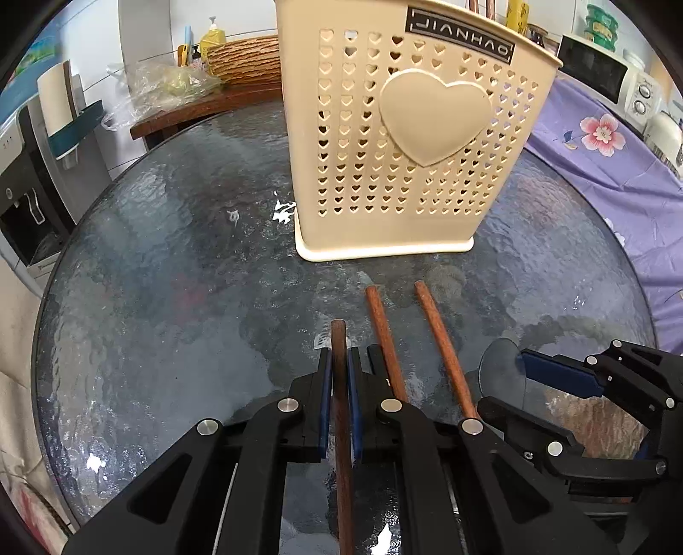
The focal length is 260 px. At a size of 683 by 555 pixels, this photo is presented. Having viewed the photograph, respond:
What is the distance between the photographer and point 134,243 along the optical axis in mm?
177

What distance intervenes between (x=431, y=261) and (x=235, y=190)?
0.182 meters

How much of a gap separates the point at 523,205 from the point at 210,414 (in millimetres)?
344

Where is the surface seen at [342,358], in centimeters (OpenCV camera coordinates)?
(0.1, 3.4, 12.4)

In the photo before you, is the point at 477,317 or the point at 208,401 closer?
the point at 208,401

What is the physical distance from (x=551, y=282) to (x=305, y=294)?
0.678 ft

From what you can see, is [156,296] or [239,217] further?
[239,217]

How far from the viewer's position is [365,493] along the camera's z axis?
95 millimetres

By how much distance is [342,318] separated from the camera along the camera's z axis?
0.149 metres

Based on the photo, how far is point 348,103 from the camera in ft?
0.285

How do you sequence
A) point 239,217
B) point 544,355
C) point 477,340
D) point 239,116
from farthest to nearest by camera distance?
1. point 239,116
2. point 239,217
3. point 477,340
4. point 544,355

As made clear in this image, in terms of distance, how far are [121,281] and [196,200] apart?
0.102 m

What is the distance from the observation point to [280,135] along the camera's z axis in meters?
0.292

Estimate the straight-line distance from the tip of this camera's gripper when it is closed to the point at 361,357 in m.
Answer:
0.012

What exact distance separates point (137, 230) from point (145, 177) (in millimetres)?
116

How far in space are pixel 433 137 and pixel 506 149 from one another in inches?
2.02

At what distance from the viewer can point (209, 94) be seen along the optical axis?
18.85 inches

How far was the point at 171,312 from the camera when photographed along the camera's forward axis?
144 mm

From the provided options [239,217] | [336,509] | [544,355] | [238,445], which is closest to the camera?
[238,445]

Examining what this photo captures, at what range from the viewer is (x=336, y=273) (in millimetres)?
166

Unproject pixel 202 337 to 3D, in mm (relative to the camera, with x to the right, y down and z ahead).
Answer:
(-81, 29, 136)

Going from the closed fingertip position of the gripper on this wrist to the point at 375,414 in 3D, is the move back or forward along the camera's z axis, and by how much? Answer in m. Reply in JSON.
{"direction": "back", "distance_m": 0.053}

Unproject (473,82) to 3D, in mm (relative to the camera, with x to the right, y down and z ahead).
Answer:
(58, -89, 77)

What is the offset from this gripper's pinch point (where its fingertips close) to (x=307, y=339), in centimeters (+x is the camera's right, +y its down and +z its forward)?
(-1.8, -0.6, 1.0)

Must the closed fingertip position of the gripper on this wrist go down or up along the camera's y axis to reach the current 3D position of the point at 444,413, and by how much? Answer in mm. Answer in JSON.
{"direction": "down", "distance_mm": 31}

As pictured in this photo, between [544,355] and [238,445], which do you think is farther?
[544,355]

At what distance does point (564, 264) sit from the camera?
18.9cm
